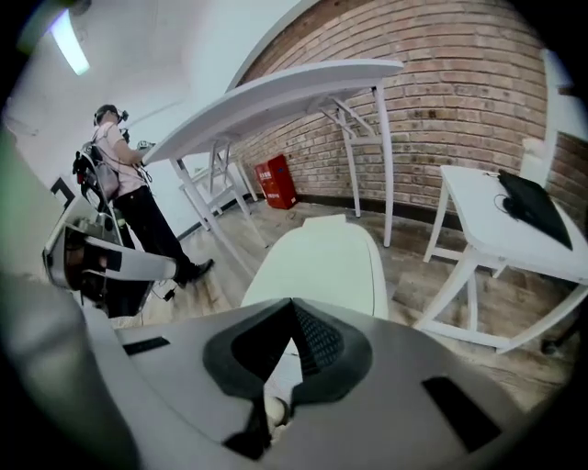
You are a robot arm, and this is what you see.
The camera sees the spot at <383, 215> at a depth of 86.9 cm.
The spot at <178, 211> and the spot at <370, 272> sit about 272.9 cm from each other.
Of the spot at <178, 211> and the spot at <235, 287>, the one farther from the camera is the spot at <178, 211>.
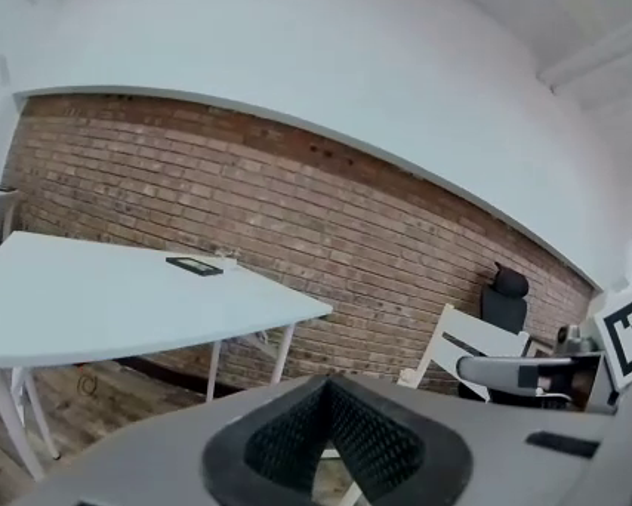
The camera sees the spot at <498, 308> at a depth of 99.8 cm.
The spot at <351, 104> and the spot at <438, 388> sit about 169.9 cm from each other.
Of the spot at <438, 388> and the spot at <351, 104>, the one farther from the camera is the spot at <438, 388>.
